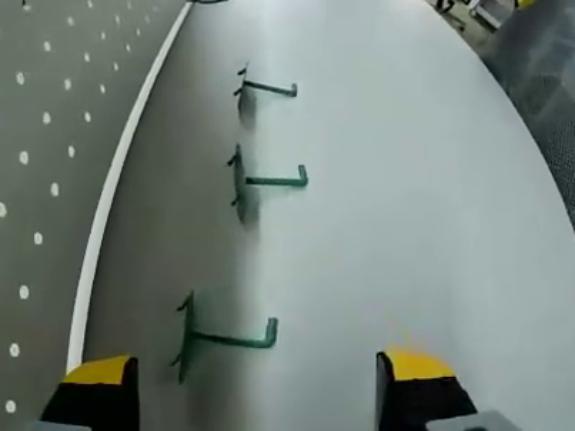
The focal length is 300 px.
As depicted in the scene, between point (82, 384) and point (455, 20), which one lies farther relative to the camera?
point (455, 20)

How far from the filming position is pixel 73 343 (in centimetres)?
11.8

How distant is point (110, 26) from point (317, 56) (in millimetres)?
174

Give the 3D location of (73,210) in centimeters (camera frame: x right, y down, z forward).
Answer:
(-11.1, -0.3, 12.9)

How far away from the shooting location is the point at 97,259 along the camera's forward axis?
14.8cm

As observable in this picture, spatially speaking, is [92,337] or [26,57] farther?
[92,337]

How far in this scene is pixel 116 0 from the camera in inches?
5.69

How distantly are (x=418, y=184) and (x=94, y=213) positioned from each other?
7.83 inches

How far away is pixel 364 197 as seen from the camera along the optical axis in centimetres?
17.3

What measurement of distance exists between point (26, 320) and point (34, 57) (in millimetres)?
117

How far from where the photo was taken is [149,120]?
0.202m

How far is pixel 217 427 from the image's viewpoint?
0.112m

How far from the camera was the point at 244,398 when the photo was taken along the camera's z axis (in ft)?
0.392

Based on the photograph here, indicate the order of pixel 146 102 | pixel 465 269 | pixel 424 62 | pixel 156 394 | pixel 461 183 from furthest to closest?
pixel 424 62 → pixel 146 102 → pixel 461 183 → pixel 465 269 → pixel 156 394

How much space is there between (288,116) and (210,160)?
6.4 cm

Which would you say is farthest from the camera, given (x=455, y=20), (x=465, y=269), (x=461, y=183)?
(x=455, y=20)

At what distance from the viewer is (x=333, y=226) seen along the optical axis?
164 millimetres

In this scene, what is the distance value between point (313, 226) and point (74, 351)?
0.483ft

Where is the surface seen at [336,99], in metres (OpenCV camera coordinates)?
(0.038, -0.087, 0.215)

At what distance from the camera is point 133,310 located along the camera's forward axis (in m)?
0.136

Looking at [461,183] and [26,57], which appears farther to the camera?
[461,183]

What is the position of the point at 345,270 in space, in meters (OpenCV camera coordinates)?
(0.030, 0.028, 0.152)

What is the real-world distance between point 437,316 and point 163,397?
5.67 inches
